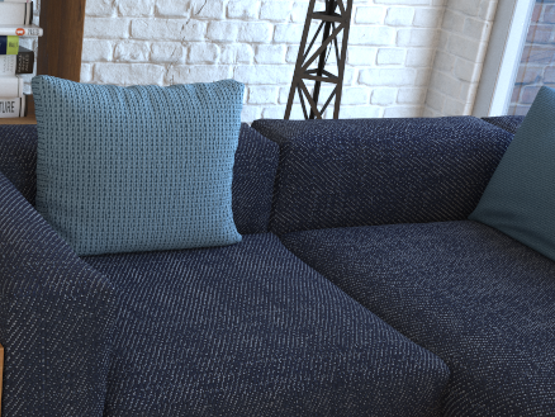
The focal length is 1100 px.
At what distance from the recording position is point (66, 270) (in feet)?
6.19

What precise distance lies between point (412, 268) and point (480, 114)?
1.55m

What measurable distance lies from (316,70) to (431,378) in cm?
165

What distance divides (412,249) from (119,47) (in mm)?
1325

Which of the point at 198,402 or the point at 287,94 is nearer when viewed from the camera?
the point at 198,402

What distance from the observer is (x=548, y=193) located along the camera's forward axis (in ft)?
9.81

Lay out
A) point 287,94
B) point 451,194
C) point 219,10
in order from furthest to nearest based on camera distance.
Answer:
point 287,94 > point 219,10 > point 451,194

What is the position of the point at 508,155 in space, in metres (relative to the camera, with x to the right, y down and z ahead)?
(0.63, -0.14, 3.18)

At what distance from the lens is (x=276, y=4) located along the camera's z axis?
12.9 feet

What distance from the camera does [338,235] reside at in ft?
9.67

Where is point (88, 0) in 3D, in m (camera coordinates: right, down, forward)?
(-0.60, -0.65, 3.58)

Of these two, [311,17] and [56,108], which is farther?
[311,17]

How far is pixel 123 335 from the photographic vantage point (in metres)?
2.18

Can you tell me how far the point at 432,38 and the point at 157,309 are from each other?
2328 mm

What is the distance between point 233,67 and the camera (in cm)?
393

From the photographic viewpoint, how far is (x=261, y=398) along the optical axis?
2.13 metres

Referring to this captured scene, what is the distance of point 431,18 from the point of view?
4.29m

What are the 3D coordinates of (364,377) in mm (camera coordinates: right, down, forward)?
(177, 344, 2256)

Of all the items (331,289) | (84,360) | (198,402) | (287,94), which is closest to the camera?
(84,360)

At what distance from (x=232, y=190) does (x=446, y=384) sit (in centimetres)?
80

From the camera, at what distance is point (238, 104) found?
8.81 feet

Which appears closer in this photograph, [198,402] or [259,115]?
[198,402]

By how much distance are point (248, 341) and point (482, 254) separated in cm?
94
